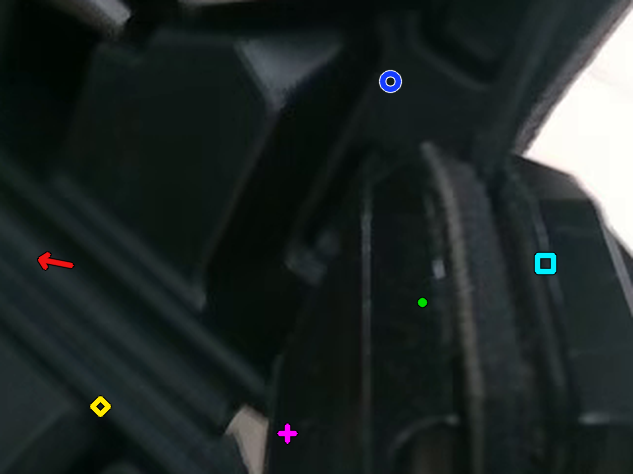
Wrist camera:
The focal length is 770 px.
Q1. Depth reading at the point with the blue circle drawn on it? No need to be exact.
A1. 114mm

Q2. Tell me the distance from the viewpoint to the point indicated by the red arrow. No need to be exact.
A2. 141mm

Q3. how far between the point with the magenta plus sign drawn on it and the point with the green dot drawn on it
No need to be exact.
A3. 15mm

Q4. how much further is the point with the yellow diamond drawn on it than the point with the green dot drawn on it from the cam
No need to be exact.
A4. 73mm

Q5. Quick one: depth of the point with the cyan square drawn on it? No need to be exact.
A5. 66mm

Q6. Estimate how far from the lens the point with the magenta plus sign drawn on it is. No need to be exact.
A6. 63mm

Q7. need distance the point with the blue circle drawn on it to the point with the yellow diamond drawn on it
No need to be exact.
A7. 74mm

